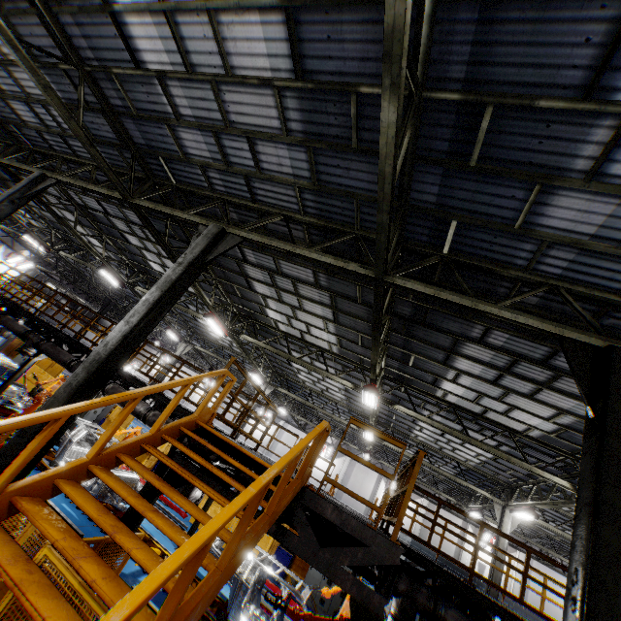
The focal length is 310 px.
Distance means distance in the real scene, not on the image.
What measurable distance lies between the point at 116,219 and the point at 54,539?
13981mm

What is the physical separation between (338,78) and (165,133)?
4.97 meters

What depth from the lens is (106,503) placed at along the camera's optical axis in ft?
36.2

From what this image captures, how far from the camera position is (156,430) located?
464 centimetres

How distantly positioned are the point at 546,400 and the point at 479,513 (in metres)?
15.9

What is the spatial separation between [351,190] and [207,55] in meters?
3.41

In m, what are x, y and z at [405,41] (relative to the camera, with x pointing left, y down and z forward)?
(-0.95, -2.69, 3.10)

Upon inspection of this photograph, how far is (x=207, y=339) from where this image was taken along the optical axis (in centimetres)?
2427

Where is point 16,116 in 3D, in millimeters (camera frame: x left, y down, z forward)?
(9896, -6527, 10469)

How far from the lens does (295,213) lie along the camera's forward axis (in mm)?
7516

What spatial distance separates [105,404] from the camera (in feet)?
12.1

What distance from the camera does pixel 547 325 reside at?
5.10 metres

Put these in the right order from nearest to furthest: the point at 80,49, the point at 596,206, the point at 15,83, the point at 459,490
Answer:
1. the point at 596,206
2. the point at 80,49
3. the point at 15,83
4. the point at 459,490

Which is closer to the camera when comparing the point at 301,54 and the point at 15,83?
the point at 301,54

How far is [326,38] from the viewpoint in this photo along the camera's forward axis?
432 cm

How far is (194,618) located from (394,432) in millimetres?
18578

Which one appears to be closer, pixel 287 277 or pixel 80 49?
pixel 80 49

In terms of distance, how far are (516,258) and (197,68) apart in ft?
22.2

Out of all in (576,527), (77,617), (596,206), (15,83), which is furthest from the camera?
(15,83)

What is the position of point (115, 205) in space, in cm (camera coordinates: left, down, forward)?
(773, -418, 1234)

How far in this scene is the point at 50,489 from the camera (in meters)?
3.44

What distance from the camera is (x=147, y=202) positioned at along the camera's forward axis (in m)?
8.66

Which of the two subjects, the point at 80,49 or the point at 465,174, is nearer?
the point at 465,174
